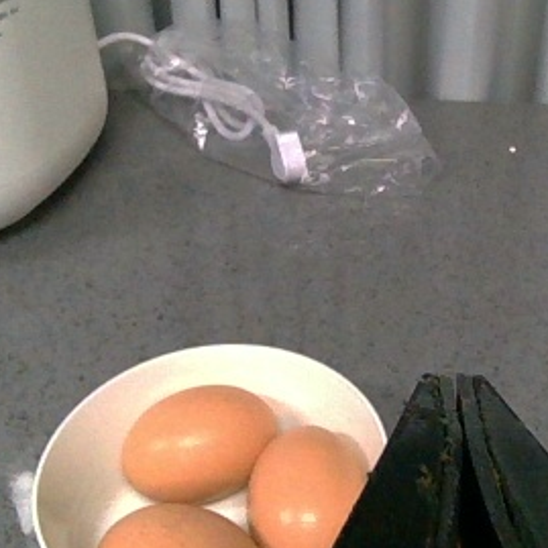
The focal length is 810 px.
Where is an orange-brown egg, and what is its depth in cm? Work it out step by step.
Pixel: (192, 447)
Edges: (125, 444), (265, 444)
Apparent size = 265 - 125 = 140 px
Actual size ~ 5.2 cm
Distance from the camera = focal length * actual size / apparent size = 810 * 5.2 / 140 = 30.1 cm
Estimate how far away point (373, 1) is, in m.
0.631
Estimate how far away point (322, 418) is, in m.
0.317
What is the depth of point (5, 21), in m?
0.411
